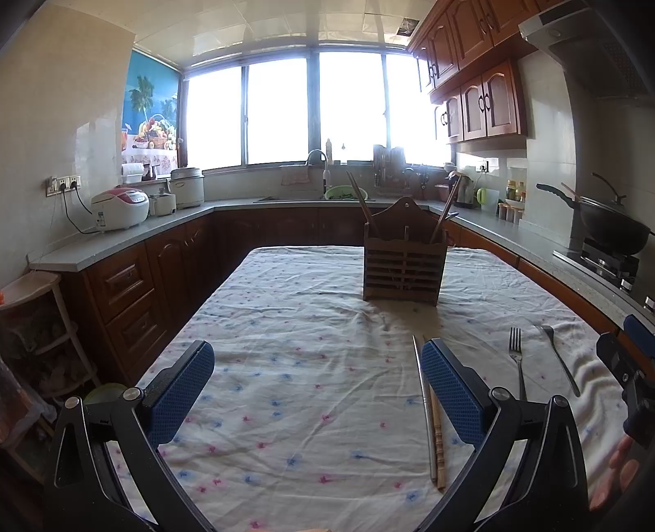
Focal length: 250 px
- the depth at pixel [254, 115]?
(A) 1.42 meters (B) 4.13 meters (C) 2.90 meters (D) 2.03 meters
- D
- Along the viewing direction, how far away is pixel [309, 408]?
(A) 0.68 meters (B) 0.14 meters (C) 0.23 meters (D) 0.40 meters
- C
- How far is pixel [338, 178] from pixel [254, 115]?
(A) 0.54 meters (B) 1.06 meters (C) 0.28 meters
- B
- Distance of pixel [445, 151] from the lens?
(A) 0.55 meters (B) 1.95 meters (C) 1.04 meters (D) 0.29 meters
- B
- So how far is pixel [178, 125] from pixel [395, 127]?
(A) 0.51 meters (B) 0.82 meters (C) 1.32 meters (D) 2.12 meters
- D
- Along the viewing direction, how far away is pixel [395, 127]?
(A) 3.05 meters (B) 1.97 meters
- B
